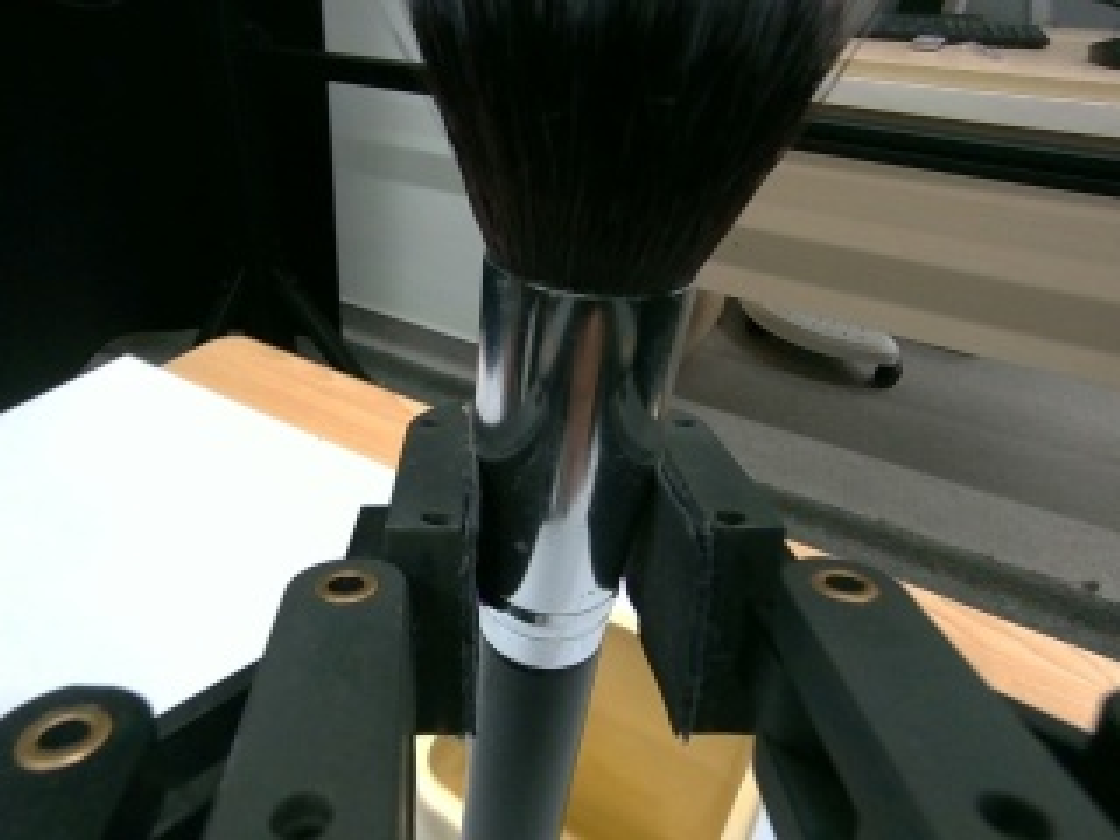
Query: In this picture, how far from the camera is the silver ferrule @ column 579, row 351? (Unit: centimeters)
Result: 8
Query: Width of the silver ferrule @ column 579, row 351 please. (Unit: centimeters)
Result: 2
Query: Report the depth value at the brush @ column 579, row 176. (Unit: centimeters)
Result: 6
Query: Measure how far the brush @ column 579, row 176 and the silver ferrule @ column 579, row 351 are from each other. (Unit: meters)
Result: 0.02
